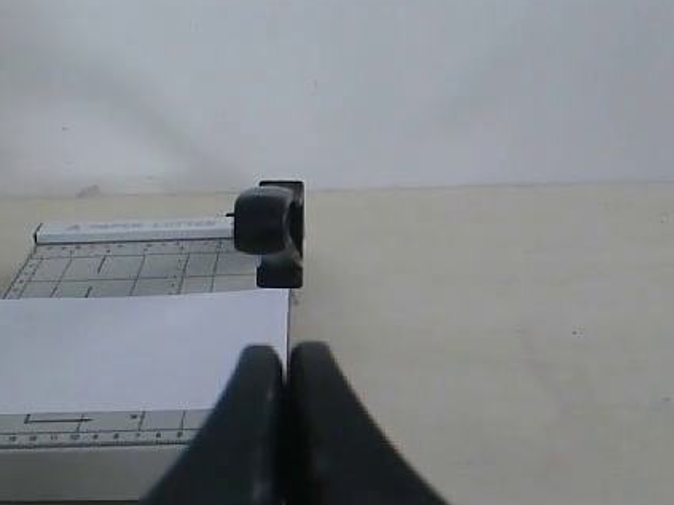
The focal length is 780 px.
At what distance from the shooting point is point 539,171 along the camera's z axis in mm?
688

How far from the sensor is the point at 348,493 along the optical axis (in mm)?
80

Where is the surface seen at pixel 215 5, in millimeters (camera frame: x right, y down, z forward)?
(-97, -198, 613)

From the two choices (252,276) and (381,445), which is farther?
(252,276)

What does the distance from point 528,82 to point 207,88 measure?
0.265 m

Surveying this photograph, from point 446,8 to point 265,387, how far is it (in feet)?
1.848

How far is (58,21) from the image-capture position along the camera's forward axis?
0.620 m

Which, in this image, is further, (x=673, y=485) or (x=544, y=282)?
(x=544, y=282)

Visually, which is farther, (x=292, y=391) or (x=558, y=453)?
(x=558, y=453)

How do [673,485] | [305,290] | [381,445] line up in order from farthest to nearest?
[305,290] → [673,485] → [381,445]

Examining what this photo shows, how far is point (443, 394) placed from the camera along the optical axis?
458 millimetres

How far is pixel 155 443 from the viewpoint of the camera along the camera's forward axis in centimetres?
37.5

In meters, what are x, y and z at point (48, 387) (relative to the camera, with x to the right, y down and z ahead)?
(-0.150, 0.070, 0.410)

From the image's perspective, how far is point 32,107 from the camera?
66.0cm

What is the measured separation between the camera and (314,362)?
0.363 ft

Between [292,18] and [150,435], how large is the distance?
1.210 ft

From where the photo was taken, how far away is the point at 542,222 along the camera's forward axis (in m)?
0.634

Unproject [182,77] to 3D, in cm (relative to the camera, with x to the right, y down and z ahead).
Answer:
(-13.0, -14.7, 64.5)

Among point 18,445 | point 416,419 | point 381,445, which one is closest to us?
point 381,445

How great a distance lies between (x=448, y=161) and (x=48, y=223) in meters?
0.335

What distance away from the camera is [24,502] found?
395 mm

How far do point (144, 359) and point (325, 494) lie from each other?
36.6 cm
